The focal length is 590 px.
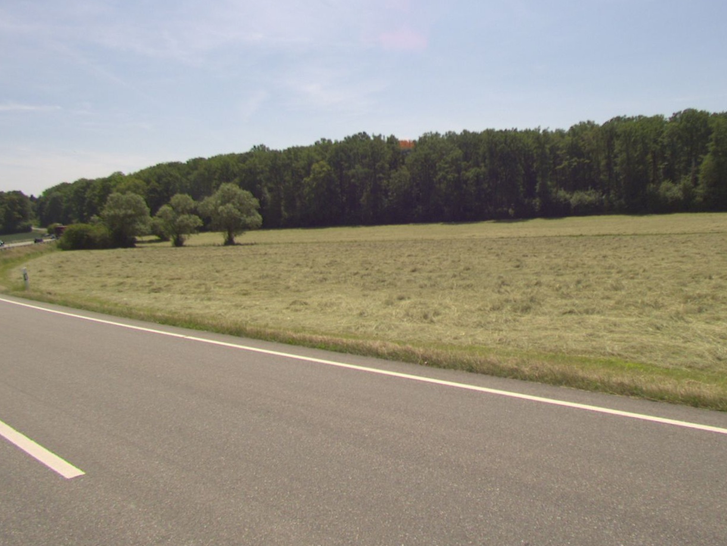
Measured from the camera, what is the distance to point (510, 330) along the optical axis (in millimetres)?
14586

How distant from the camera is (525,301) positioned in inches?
763

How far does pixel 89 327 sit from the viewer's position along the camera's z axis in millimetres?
13480

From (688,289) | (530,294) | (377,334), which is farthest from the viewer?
(530,294)

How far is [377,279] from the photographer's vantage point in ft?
107

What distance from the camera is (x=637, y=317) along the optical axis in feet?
47.9

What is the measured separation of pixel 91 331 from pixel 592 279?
19785 mm

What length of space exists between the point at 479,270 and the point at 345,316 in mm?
16775

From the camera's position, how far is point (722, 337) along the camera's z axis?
11.6 meters

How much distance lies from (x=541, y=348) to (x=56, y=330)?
10090 millimetres

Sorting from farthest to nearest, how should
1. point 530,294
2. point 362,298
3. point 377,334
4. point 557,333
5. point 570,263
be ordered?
point 570,263, point 362,298, point 530,294, point 377,334, point 557,333

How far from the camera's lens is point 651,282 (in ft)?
75.3

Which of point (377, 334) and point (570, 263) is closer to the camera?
point (377, 334)

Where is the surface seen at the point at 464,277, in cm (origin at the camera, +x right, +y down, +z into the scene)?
(521, 22, 3028)

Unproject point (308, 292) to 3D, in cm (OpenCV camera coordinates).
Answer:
(-253, 90, 2831)

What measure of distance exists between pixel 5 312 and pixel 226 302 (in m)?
9.44

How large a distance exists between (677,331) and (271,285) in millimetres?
24008

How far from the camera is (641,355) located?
10266 millimetres

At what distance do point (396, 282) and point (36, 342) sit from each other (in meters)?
20.6

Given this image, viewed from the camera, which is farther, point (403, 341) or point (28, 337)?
point (403, 341)

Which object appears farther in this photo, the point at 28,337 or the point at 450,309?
the point at 450,309

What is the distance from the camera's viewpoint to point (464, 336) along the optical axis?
1433cm

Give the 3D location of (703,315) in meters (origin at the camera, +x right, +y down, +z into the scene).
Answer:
(8.55, 1.05, 14.44)
